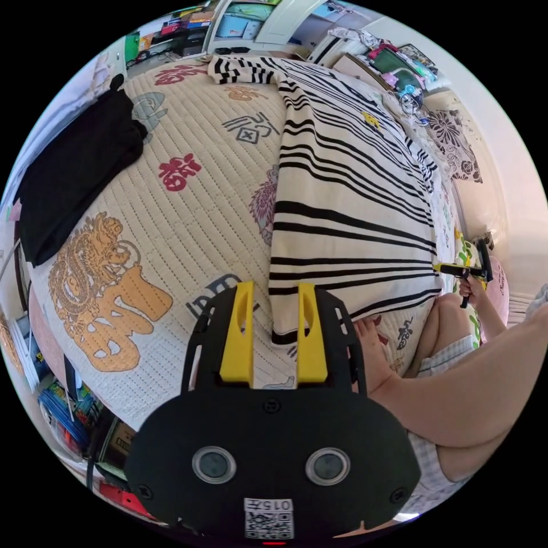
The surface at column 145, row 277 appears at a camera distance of 0.127 meters.
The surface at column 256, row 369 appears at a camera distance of 0.169 meters.
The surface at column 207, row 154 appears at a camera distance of 0.136 meters.
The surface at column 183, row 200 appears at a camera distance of 0.136 meters.
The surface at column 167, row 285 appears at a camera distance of 0.135 meters.
